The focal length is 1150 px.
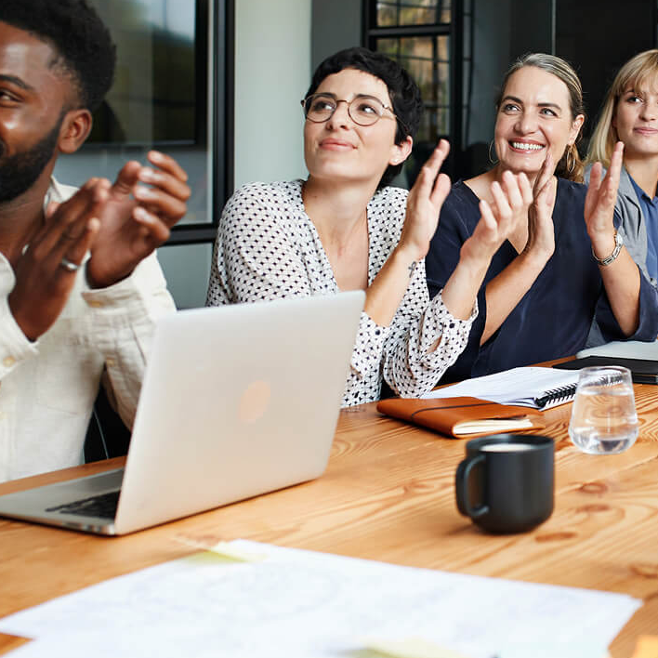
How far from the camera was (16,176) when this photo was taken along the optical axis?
5.70 ft

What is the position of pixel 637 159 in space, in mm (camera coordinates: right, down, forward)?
(899, -494, 3329)

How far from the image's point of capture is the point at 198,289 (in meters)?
3.84

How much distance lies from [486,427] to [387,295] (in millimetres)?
525

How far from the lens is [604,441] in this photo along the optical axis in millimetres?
1474

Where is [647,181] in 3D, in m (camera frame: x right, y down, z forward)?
(0.93, -0.43, 3.35)

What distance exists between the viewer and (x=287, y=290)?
203cm

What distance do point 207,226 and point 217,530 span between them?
2673mm

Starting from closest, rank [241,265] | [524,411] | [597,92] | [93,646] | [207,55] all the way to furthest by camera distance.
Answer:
[93,646] < [524,411] < [241,265] < [207,55] < [597,92]

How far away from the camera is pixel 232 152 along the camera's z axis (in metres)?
3.72

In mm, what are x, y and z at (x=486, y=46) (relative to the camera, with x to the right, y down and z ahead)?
(796, -1425, 5758)

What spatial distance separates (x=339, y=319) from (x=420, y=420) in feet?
1.32

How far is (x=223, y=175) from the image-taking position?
3.72 meters

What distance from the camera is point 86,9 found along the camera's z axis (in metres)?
2.22

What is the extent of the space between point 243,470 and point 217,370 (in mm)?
166

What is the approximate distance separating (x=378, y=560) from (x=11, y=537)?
1.20 ft

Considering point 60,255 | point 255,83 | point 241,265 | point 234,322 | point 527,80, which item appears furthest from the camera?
point 255,83

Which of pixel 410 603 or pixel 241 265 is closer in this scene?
pixel 410 603

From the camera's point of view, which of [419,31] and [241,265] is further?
[419,31]

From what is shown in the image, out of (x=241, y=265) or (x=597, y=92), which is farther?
(x=597, y=92)

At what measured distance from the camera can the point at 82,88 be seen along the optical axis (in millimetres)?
1951

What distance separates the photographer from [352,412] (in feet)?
5.82

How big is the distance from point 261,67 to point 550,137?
7.87ft
